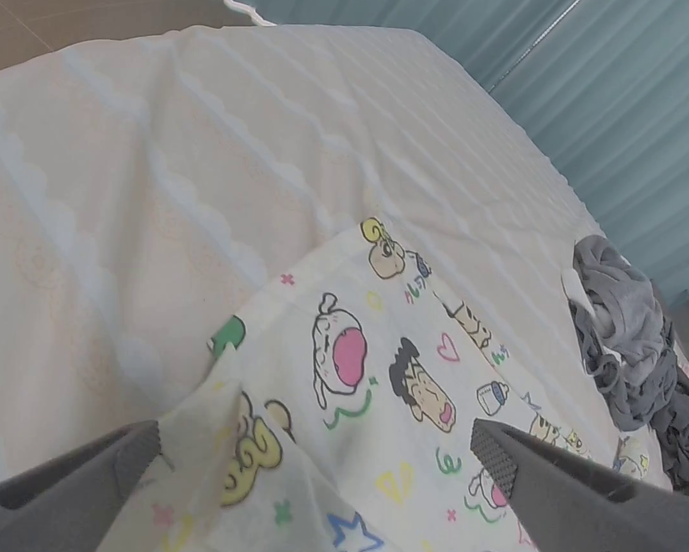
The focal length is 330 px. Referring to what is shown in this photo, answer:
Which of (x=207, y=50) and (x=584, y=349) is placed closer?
(x=207, y=50)

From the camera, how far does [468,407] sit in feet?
0.683

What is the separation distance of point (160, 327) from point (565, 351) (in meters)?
0.417

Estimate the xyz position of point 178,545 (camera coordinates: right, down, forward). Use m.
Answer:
(-0.051, 0.087, 0.080)

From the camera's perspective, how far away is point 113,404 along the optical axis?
10.2cm

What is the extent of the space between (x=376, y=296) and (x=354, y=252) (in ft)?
0.099

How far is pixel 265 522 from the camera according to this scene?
0.099 meters

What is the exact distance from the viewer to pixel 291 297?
17.1 centimetres

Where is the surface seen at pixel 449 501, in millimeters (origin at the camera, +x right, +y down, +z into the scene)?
(60, 125, 162)

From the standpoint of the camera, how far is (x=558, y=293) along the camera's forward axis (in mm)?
425

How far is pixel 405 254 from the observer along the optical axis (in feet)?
0.815

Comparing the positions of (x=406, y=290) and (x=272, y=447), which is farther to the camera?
(x=406, y=290)

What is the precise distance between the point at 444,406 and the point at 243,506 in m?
0.136

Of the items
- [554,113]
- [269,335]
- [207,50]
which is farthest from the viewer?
[554,113]

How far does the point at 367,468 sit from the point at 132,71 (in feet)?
0.964

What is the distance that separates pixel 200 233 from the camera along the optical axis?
0.535 ft

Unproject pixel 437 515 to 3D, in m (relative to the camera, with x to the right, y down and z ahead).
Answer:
(0.051, 0.126, 0.152)

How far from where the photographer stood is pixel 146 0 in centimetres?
98.0

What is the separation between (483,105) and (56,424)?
1.006 m

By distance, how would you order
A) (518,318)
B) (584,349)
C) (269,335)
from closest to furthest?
(269,335) < (518,318) < (584,349)

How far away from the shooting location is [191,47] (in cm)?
24.2

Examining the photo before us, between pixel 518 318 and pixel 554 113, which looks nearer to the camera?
pixel 518 318

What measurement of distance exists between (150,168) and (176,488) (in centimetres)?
15.8
